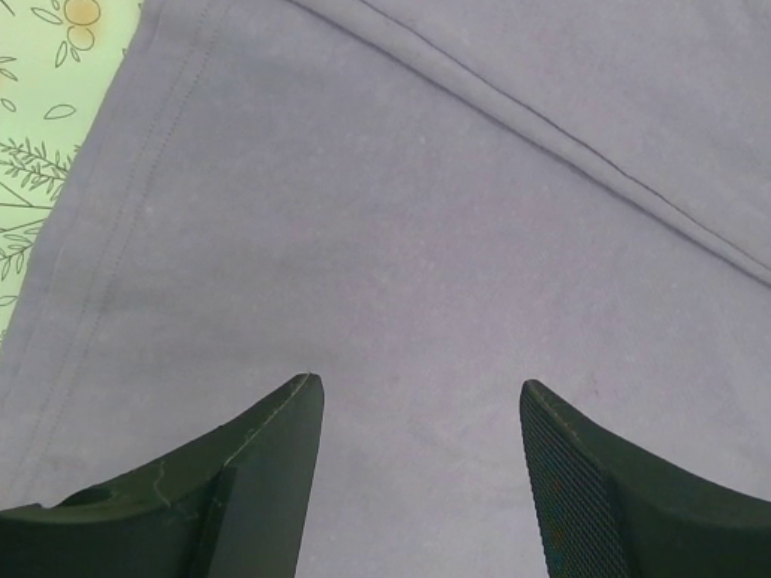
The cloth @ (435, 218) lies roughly eleven centimetres from the fingertips.
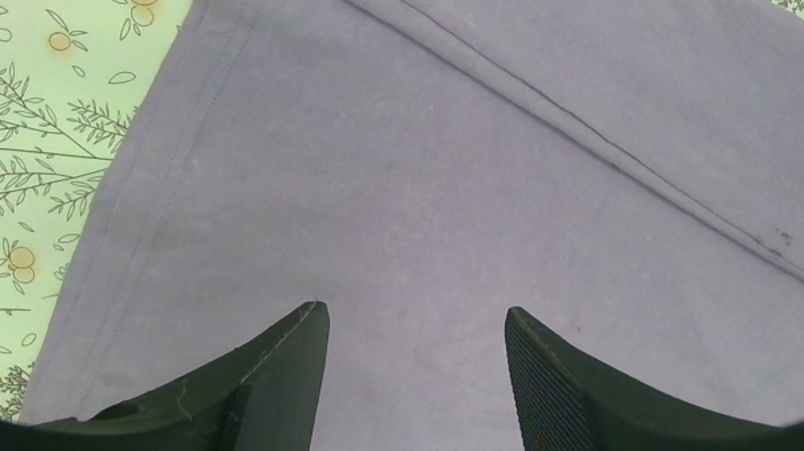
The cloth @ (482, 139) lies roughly thirteen centimetres from the fingertips.
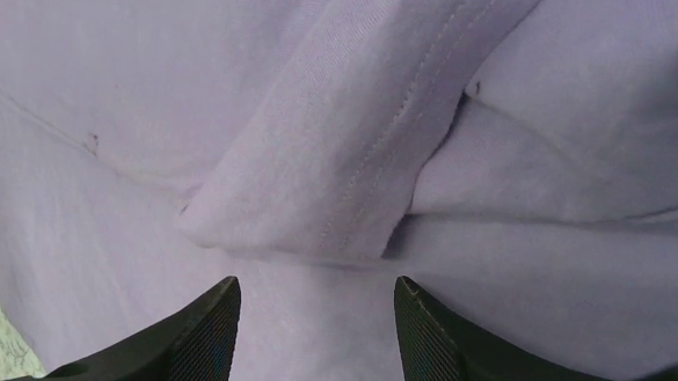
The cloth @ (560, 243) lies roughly seven centimetres from the fingertips.
